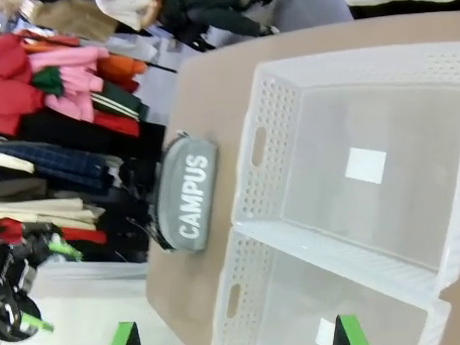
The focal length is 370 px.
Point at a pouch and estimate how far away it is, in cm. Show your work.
Location: (186, 195)
Opposite edges: (176, 249), (189, 135)
Size in the image = √((189 − 176)² + (249 − 135)²) = 115 px
Physical size ≈ 20.4 cm
Distance = focal length × physical size ÷ size in the image = 370 × 20.4 ÷ 115 = 65.6 cm
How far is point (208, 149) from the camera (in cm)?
63.7
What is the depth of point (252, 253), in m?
0.496
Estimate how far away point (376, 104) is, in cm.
38.1
